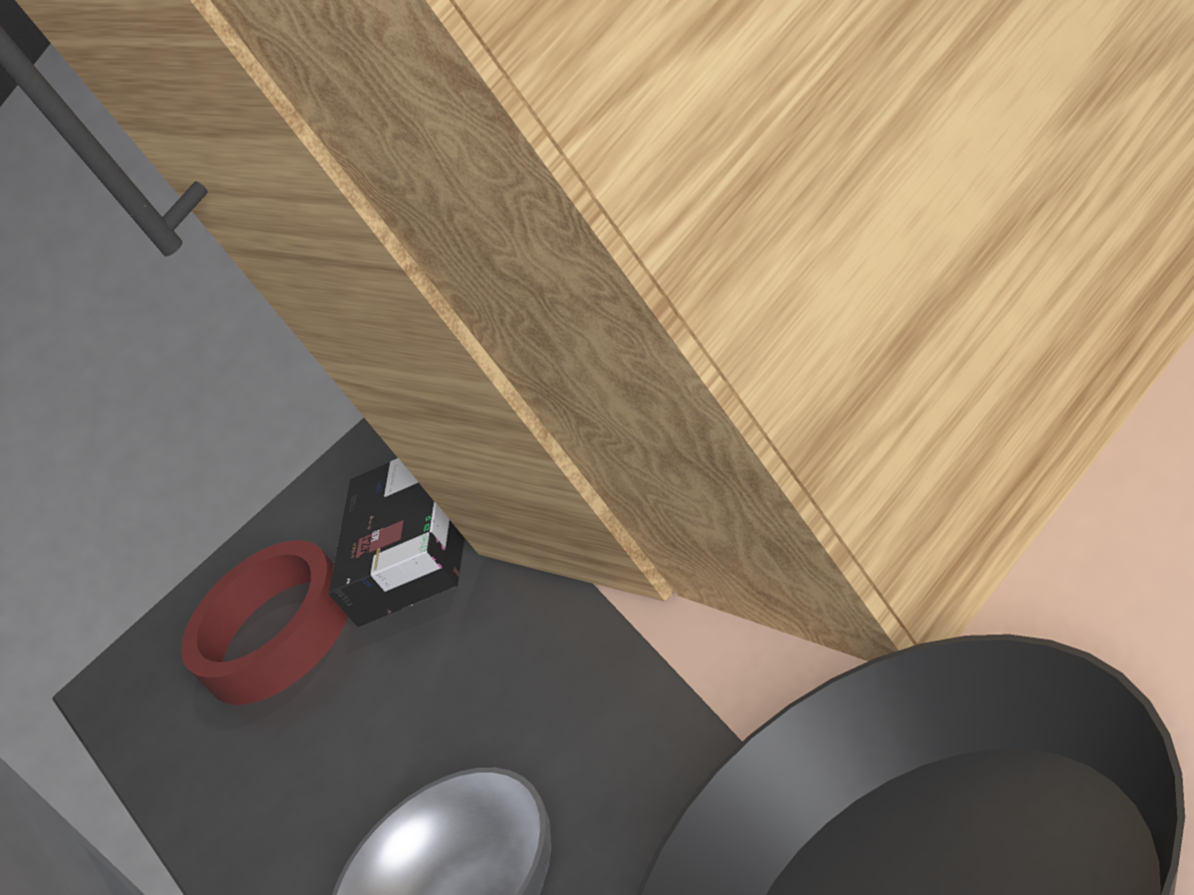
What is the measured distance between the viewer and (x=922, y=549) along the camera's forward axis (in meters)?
1.129

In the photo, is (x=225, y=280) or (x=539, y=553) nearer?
(x=539, y=553)

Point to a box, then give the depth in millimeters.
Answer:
(392, 546), 1395 millimeters

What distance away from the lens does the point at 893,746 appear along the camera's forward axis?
1103mm

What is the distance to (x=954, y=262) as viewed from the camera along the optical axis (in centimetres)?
111.1

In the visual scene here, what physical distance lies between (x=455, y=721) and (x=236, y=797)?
0.448ft

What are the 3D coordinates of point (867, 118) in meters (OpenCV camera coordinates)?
(0.109, -0.133, 1.069)

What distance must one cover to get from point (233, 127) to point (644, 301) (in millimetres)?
232

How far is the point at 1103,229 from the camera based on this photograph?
1.162m

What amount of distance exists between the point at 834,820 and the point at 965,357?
0.204m

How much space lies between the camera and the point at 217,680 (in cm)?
141.2

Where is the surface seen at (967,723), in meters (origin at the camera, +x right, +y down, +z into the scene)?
(0.153, 0.114, 1.089)

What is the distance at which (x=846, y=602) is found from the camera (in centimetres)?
113.2

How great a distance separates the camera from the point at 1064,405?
1.166 meters

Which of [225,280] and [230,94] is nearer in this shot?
[230,94]

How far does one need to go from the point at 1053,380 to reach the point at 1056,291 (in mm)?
39

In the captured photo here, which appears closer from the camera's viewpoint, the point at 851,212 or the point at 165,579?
the point at 851,212

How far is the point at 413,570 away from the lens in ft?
4.539
